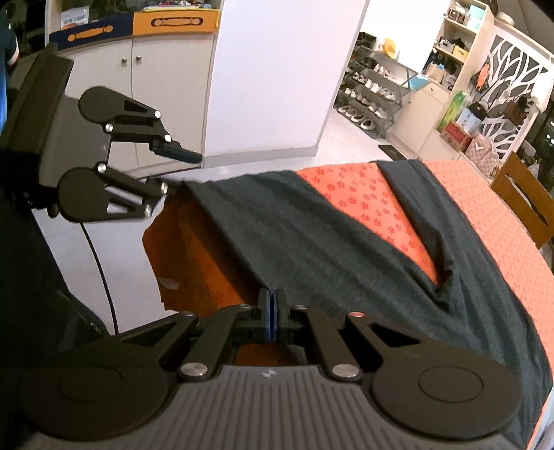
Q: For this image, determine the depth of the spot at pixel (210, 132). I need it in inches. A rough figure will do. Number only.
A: 53
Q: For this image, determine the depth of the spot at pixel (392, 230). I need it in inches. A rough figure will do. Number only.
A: 13
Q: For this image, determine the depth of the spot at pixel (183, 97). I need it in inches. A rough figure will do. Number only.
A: 44
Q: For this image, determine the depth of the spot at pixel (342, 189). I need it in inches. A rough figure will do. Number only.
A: 14
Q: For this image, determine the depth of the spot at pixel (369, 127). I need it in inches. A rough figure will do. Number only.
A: 98
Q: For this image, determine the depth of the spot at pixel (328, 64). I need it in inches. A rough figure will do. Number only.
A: 52
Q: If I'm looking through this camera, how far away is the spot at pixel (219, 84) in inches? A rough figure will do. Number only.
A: 46
